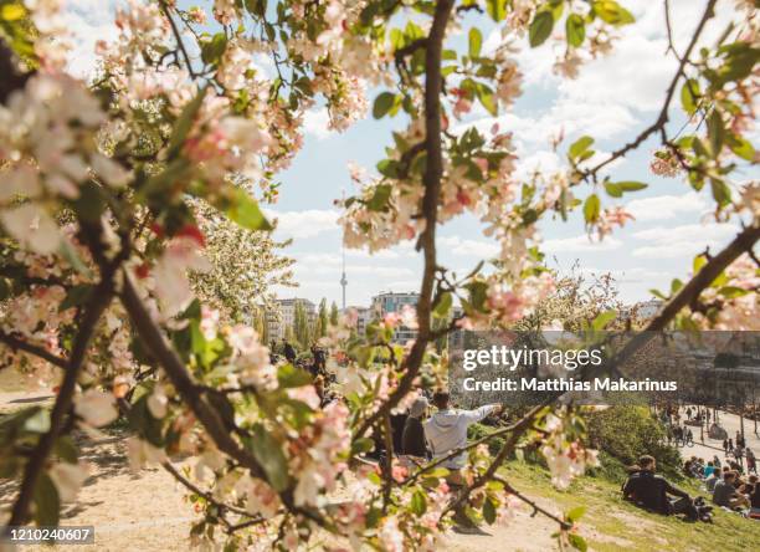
[request] What's the distance from my viewpoint to the tree branch at (x=181, y=378)?
[reply] Approximately 0.91 m.
[request] closest to cam between the brown twig at (x=533, y=504) and the surface at (x=282, y=118)?
[reply] The nearer one is the brown twig at (x=533, y=504).
[request] Along the viewing direction, how far away is the surface at (x=363, y=337)?
[reply] Close to 1.20 m.
[request] Estimate depth: the surface at (x=411, y=162).
[reply] Looks like 1.06 m.
[request] please estimate depth for the surface at (x=568, y=466)
[reply] Somewhere near 1.21 m.
